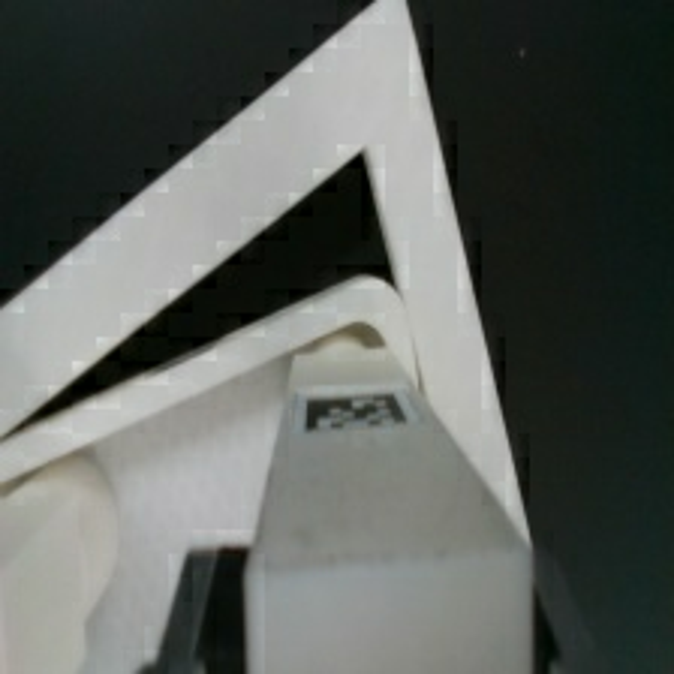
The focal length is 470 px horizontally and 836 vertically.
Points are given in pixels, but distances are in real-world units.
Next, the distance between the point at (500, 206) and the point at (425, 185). Just about 4.2 cm.
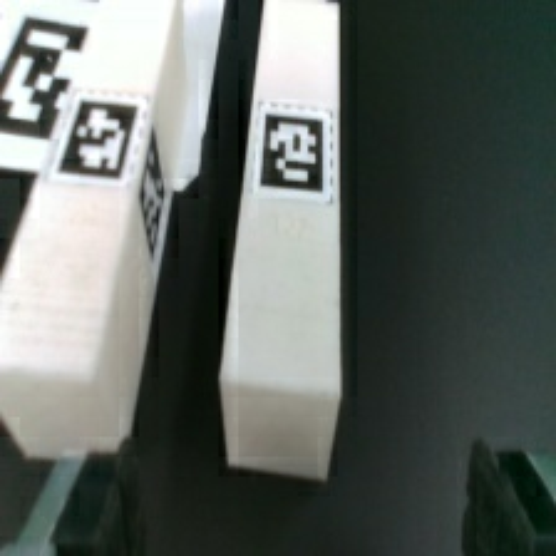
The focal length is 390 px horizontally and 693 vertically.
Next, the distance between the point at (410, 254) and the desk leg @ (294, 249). Just about 6.3 cm.
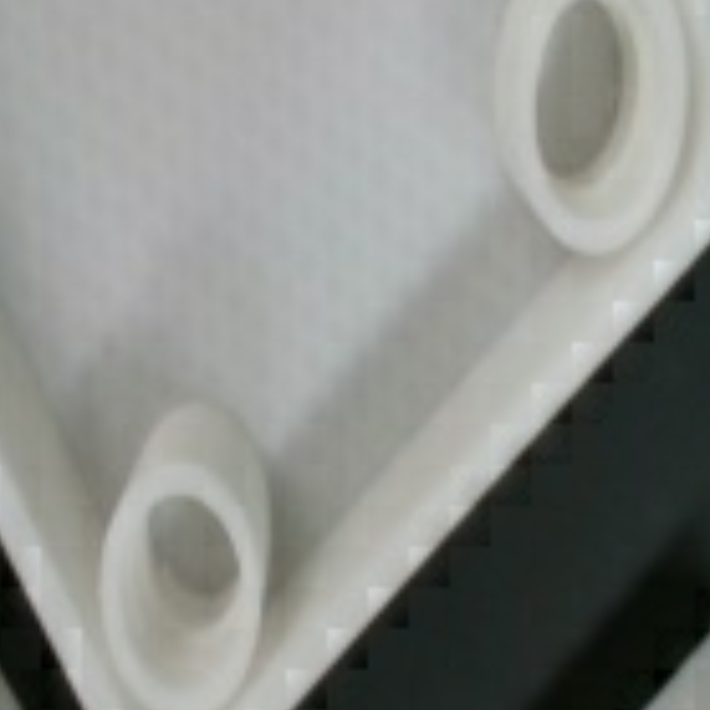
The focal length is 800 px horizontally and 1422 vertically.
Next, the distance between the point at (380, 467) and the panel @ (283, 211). Just about 4.1 cm.
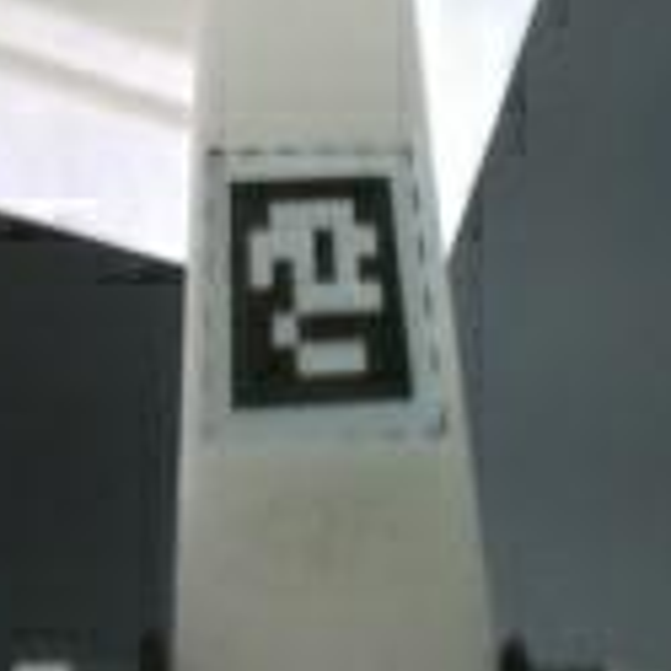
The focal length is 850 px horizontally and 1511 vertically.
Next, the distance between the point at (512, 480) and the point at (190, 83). Just about 14.5 cm.
